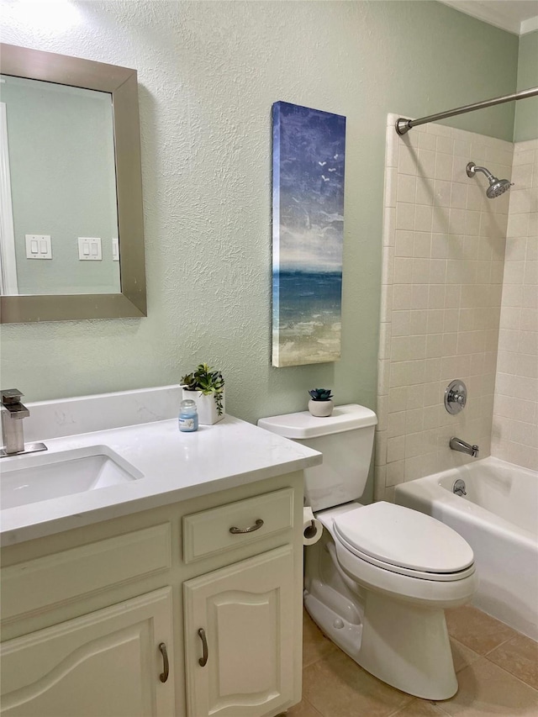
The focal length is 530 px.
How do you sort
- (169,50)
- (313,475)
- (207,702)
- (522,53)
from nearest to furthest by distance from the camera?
1. (207,702)
2. (169,50)
3. (313,475)
4. (522,53)

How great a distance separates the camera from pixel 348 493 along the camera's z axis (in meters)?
1.96

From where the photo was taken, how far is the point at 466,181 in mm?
2340

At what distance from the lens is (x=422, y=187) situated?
2.19m

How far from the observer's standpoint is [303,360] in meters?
1.93

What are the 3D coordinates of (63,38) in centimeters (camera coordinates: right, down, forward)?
(-53, -83, 138)

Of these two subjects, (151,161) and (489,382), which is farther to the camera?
(489,382)

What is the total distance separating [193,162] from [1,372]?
2.73ft

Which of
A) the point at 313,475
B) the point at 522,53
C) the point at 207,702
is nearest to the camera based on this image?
the point at 207,702

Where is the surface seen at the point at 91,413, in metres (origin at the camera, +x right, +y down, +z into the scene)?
(-0.50, 0.16, 1.50)

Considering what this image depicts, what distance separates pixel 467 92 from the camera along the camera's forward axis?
230 centimetres

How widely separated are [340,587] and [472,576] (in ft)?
1.76

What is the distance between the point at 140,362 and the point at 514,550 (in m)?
1.47

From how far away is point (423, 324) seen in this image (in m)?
2.29

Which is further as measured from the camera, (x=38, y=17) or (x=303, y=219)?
(x=303, y=219)

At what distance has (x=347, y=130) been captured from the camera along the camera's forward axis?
1.96 meters

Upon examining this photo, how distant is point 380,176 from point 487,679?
5.90 ft

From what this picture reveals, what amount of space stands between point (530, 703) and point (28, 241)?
1.97m

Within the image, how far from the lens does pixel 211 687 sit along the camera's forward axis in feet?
4.15

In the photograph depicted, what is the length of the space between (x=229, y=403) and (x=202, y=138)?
0.86 meters

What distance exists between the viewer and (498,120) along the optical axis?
95.7 inches

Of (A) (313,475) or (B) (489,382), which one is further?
(B) (489,382)

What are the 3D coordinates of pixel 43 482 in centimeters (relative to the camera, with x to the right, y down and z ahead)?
(-56, 31, 133)
